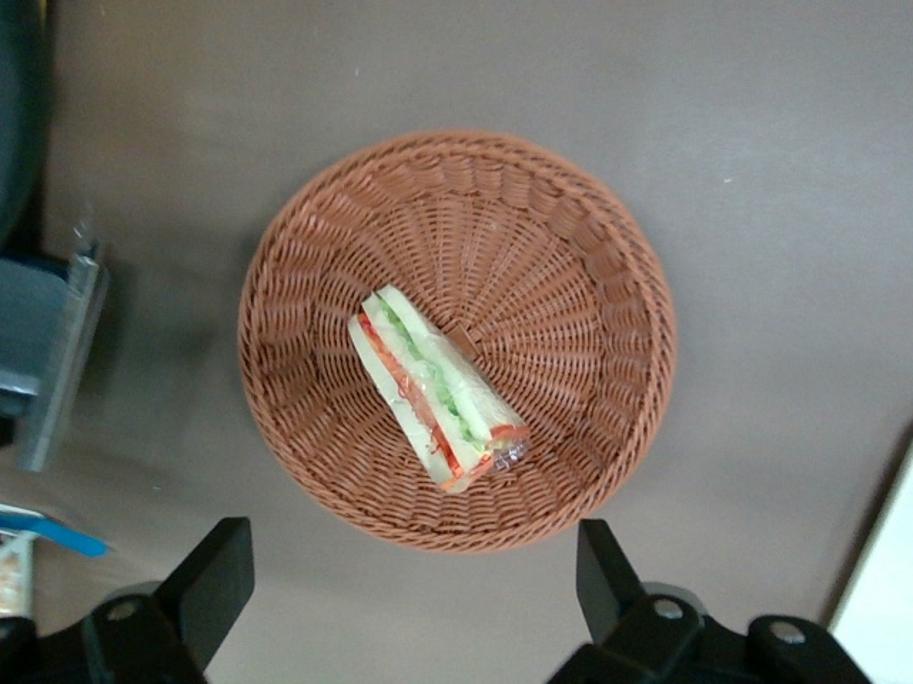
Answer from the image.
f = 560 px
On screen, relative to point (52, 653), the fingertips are higher.
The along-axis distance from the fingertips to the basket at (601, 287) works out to 23.4 cm.
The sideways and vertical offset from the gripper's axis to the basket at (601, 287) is 11.2 cm to the right and 5.8 cm up.
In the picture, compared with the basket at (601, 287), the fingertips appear lower.
